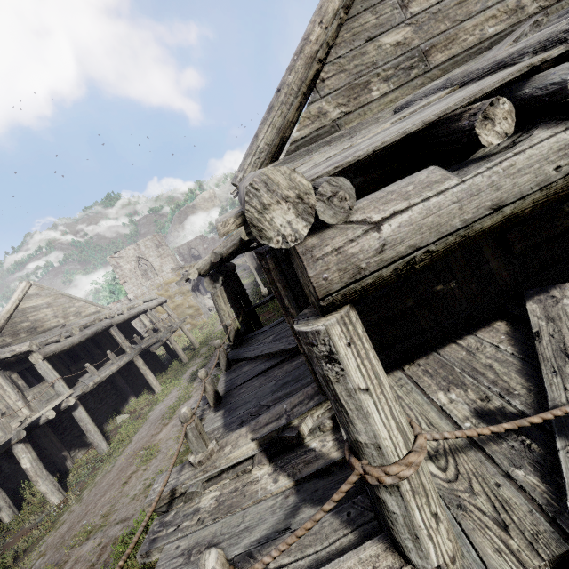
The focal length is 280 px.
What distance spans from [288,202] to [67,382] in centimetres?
1765

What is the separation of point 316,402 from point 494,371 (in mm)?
2065

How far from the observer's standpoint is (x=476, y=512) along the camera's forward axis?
6.63 ft

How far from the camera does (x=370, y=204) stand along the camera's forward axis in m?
1.76

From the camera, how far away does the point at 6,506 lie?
1002cm

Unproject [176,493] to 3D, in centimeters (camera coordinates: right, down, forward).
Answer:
(-146, 282, 384)

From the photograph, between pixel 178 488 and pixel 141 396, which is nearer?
pixel 178 488

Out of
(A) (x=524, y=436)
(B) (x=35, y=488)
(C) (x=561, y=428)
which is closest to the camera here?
(C) (x=561, y=428)

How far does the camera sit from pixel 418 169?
3.85 m

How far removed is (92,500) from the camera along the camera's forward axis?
825cm

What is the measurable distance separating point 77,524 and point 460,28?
13059mm

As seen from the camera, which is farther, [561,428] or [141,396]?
[141,396]

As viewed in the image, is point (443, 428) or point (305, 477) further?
point (305, 477)

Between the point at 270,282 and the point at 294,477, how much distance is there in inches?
89.2

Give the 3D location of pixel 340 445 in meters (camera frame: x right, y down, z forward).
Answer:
(0.64, 1.85, 3.26)

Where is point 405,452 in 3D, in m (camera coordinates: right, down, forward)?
(0.73, 1.01, 1.72)

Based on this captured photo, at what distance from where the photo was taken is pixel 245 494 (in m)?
3.30

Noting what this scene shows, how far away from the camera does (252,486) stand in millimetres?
3371

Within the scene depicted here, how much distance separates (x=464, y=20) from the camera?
12.7 feet

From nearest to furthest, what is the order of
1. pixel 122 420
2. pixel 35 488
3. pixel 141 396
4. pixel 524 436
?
pixel 524 436, pixel 35 488, pixel 122 420, pixel 141 396

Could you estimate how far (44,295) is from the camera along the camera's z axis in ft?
53.1

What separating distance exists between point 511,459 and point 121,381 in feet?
62.6

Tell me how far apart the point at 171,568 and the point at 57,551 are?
684 centimetres
